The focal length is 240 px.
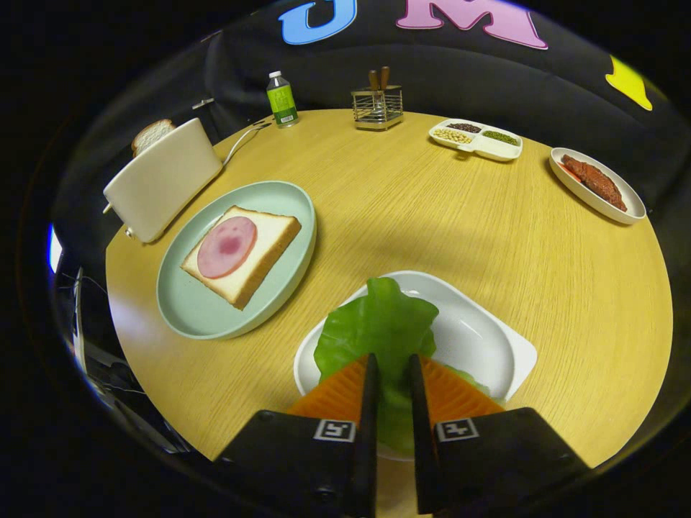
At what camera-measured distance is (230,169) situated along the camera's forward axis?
0.430m

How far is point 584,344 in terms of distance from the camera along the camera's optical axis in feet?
0.350

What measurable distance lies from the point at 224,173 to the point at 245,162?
5.2 cm

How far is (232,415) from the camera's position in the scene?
147 millimetres

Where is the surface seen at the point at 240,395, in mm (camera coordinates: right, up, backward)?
(-101, -131, -158)

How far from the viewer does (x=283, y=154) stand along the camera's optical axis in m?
0.410

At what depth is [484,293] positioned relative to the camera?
166mm

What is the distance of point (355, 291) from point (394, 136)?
35.0 cm

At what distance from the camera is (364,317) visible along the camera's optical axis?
149 millimetres

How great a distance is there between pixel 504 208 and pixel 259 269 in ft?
0.877

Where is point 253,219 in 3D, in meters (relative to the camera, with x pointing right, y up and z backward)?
(-0.103, 0.050, -0.243)

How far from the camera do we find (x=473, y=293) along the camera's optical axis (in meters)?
0.170

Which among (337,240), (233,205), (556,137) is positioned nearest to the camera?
(337,240)

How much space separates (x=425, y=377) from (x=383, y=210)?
0.197 m

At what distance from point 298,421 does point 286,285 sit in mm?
121

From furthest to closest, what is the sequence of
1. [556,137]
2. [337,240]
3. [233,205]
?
1. [556,137]
2. [233,205]
3. [337,240]

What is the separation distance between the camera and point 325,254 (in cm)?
22.7

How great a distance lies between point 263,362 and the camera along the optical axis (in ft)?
0.571

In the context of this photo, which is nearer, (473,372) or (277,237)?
(473,372)

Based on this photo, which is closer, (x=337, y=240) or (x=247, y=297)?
(x=247, y=297)

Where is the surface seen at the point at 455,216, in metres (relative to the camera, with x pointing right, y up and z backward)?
(0.113, 0.052, -0.224)

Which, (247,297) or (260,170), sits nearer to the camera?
(247,297)

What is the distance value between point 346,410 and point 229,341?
156 mm
